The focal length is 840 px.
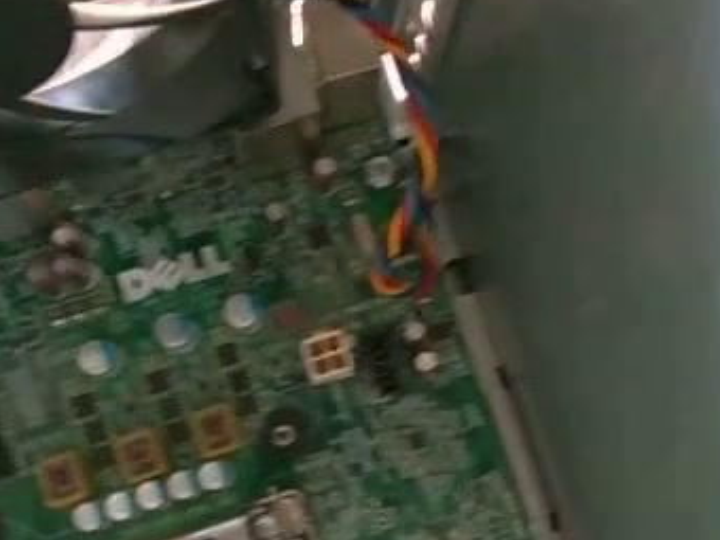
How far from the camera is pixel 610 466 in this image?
16.4cm

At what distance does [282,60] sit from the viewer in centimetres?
14.9

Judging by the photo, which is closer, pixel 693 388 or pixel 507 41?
pixel 693 388

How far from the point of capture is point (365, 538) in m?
0.198

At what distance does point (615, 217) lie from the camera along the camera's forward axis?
131mm

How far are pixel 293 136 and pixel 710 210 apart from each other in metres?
0.124

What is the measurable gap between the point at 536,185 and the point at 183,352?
9.6 centimetres

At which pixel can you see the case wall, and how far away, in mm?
(712, 276), 106 mm

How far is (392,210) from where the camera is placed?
21.8 centimetres

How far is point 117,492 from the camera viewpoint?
0.640 feet

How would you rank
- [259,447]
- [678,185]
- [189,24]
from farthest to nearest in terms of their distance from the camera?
[259,447]
[189,24]
[678,185]

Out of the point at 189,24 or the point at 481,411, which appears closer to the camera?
the point at 189,24

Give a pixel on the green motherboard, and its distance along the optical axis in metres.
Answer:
[149,390], 0.202 metres

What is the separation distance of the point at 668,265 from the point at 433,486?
0.104 m

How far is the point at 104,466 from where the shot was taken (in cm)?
19.6

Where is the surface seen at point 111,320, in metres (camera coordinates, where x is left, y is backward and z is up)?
(0.061, -0.207, -0.013)

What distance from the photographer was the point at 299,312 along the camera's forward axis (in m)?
0.210

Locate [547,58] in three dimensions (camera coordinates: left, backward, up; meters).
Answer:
(-0.030, -0.138, 0.034)

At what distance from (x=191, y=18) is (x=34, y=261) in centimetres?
9.2
